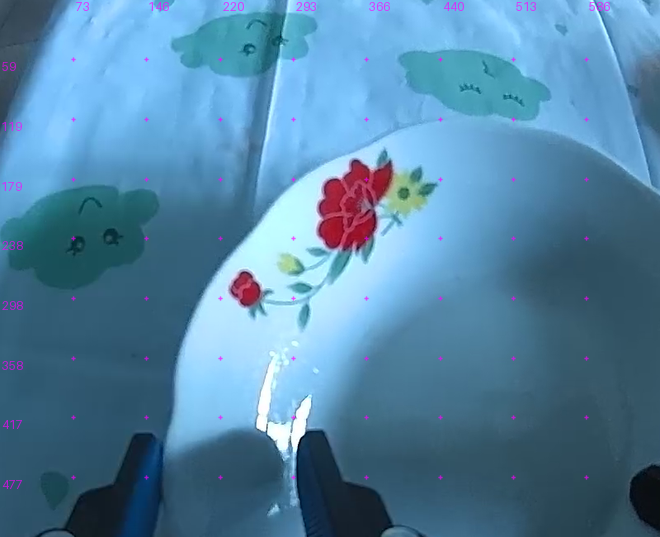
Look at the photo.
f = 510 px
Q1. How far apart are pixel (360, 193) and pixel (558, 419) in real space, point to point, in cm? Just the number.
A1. 9.1

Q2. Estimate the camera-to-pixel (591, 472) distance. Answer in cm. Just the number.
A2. 13.6

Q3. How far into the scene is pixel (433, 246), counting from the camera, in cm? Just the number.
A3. 14.8

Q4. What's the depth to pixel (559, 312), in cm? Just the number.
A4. 15.0

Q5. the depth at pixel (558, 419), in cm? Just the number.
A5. 14.2

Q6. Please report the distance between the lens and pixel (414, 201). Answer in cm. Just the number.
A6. 14.3

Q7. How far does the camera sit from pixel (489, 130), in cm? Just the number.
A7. 14.1

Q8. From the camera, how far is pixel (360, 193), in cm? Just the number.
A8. 13.7

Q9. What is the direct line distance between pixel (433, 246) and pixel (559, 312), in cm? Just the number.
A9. 4.8

